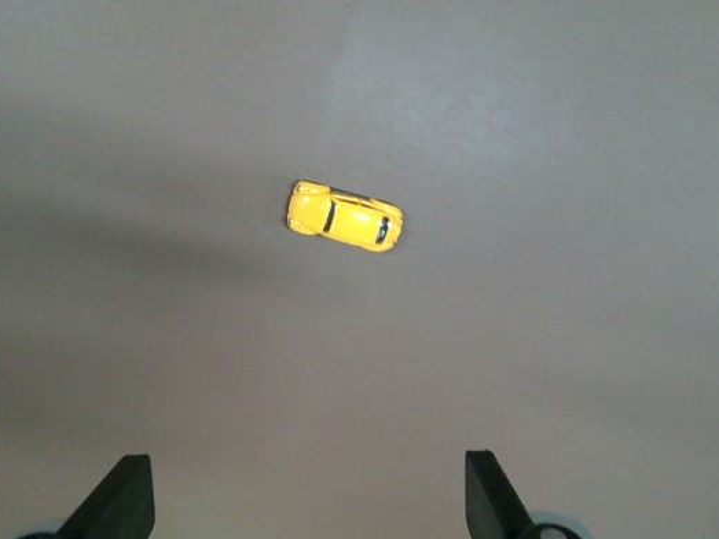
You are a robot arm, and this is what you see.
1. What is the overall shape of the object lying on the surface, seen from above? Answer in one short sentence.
It is a rounded oblong.
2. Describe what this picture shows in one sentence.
A small yellow toy car sits on a plain grey surface, seen from above, with two dark gripper fingers at the bottom edge.
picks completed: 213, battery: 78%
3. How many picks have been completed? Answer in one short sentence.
213 picks have been completed.
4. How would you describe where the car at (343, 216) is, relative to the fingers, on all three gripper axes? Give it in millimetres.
right 11, up 67 and forward 311
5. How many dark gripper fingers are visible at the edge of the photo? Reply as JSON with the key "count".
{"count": 2}
